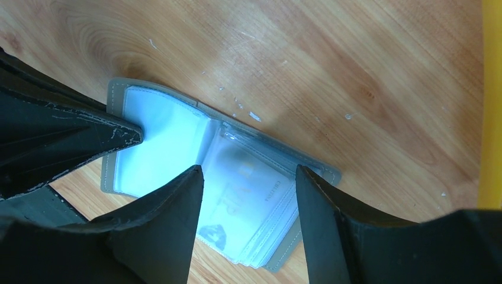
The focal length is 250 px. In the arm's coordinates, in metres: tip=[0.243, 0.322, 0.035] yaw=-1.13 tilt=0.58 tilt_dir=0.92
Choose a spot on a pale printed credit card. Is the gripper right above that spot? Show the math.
Pale printed credit card: at (254, 189)
Where the gripper would land: (247, 159)
Gap right in the image ~ 0.005 m
Gap up in the image ~ -0.021 m
Image right, in the arm's axes = (cos(yaw), sin(yaw)) = (cos(-1.13), sin(-1.13)) = (0.427, -0.904)
Image up, in the arm's axes = (-sin(yaw), cos(yaw)) = (0.904, 0.427)
Move = gap right * image right + gap up * image up = 0.005 * (0.427, -0.904) + (-0.021) * (0.904, 0.427) = (-0.017, -0.013) m
New position = tip + move = (0.243, 0.322) + (-0.017, -0.013) = (0.226, 0.309) m
Distance to move = sqrt((-0.017)**2 + (-0.013)**2) = 0.021 m
Lined up (within 0.02 m)? 0.021 >= 0.02, so no
